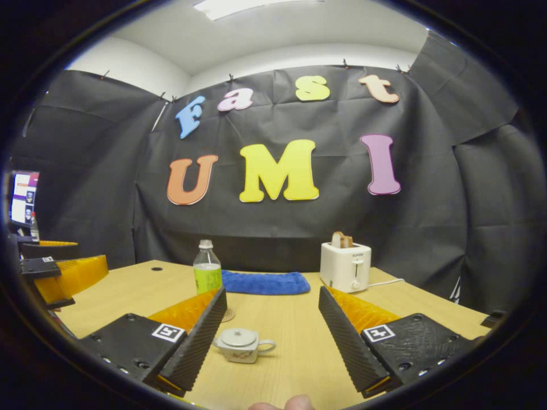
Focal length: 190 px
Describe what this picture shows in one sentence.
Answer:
A two-fingered gripper reaches over a light wooden table holding a small teapot, a green-labelled bottle, a folded blue cloth and a white toaster, with colourful letters on a black curtain behind.
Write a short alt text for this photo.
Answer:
A fisheye view of a gripper over a wooden table with household items in front of a black backdrop.
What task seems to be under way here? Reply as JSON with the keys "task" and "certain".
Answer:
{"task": "tabletop manipulation with an open gripper, exact goal unclear", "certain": false}
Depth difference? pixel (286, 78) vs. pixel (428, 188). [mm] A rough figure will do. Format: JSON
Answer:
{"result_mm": 326}
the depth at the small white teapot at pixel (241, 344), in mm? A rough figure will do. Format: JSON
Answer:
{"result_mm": 174}
